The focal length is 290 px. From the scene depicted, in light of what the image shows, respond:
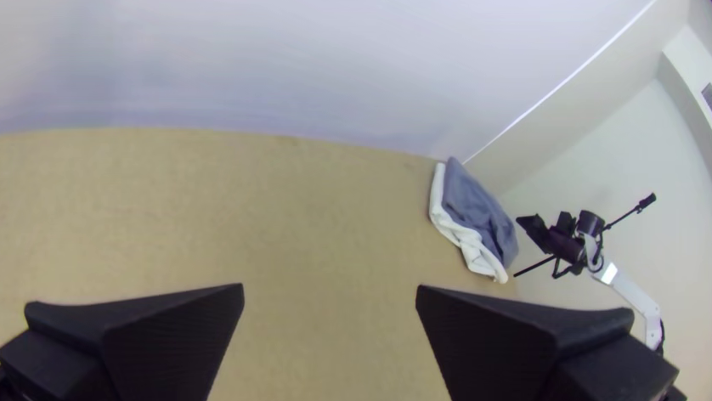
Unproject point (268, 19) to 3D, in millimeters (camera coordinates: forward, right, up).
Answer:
(398, -135, 299)

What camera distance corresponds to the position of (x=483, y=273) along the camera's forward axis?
0.64m

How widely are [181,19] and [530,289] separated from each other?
7.327 ft

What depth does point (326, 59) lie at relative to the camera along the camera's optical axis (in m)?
0.52

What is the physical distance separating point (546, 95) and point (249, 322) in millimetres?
1196

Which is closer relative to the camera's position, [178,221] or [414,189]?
[178,221]

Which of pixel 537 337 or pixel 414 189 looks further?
pixel 414 189

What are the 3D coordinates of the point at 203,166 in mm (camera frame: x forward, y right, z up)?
(381, -219, 51)

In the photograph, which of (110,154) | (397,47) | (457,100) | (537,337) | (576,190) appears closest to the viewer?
(537,337)

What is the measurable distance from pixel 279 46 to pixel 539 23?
663mm

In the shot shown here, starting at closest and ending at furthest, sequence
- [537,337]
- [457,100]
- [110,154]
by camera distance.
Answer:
[537,337], [110,154], [457,100]

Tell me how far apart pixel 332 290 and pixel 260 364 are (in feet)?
0.49

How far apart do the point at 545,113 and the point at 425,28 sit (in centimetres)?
85.6

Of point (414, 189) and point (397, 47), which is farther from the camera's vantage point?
point (414, 189)

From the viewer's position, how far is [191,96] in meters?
0.46

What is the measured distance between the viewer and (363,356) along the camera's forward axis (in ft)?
1.23

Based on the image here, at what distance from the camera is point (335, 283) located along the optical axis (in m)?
0.41

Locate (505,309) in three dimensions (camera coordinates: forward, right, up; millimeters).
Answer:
(63, 38, -27)

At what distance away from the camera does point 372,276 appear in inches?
18.15

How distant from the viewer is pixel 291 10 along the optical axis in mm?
399

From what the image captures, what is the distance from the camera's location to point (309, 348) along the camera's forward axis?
13.24 inches

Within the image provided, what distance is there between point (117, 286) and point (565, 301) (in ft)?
7.18

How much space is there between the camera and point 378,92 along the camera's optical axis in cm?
66.0
